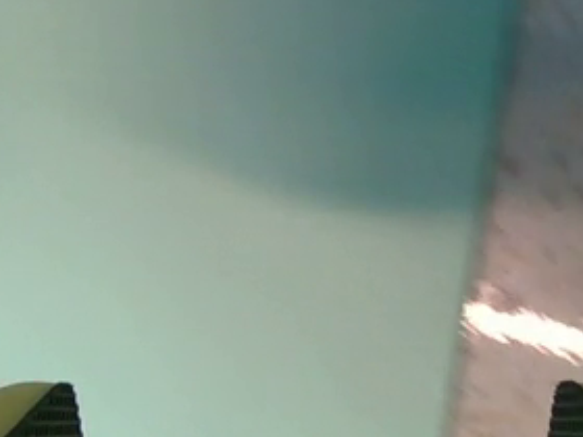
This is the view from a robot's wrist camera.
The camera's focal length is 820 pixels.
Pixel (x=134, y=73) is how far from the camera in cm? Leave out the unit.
13.0

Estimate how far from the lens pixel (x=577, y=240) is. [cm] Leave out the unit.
11.0

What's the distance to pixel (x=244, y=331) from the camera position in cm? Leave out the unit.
14.0

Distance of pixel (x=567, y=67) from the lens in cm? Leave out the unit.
10.2

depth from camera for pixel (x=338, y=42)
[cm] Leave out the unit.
11.4

